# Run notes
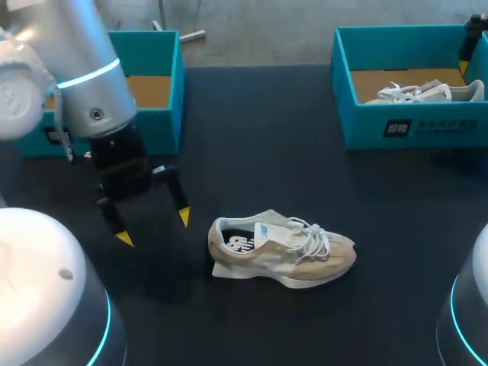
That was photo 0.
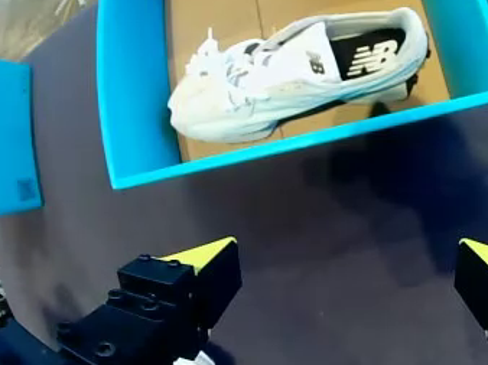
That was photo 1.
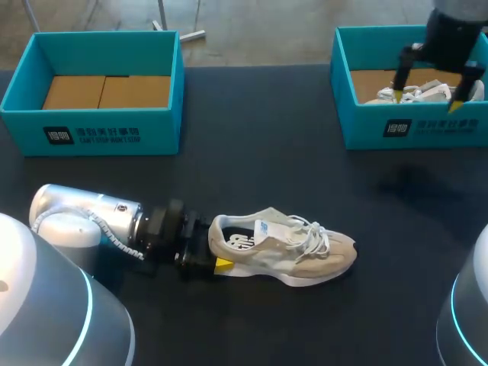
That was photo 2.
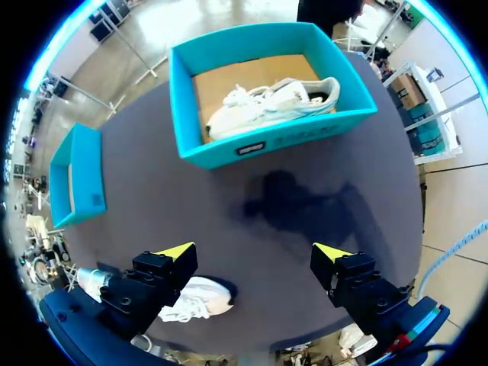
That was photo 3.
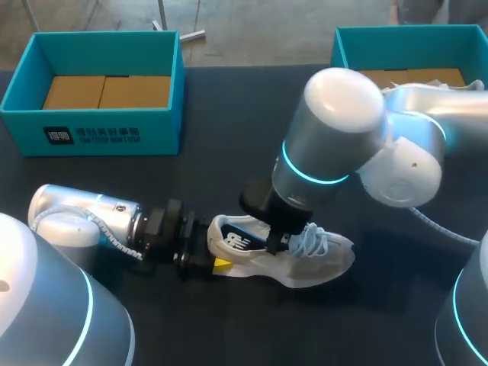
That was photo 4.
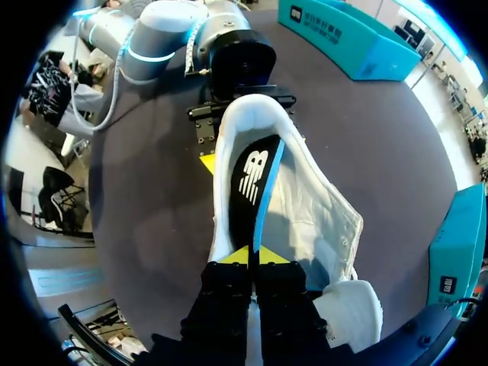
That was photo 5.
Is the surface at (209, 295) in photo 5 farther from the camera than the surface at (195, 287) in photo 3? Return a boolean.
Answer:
False
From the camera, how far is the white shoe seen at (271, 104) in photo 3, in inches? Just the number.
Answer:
10.2
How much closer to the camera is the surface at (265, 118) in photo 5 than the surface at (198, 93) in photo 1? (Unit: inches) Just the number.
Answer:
8.1
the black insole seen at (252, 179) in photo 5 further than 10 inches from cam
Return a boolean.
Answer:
False
